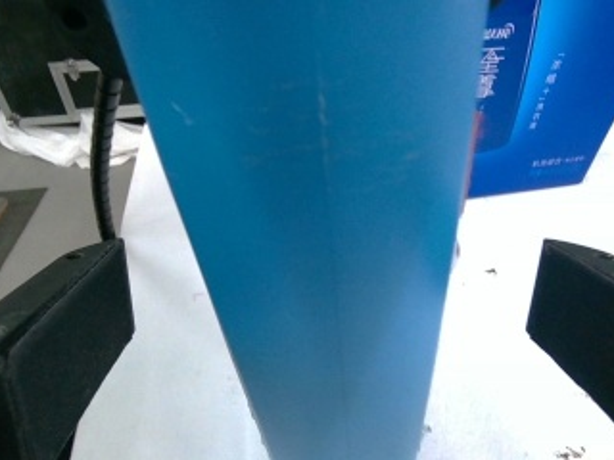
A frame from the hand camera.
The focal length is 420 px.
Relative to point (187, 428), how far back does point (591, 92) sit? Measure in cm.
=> roughly 10.1 cm
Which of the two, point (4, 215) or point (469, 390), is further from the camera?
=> point (4, 215)
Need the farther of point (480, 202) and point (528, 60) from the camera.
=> point (480, 202)
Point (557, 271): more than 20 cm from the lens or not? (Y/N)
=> N
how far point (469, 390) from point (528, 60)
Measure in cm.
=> roughly 21.4 cm
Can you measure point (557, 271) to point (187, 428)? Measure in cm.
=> roughly 18.6 cm
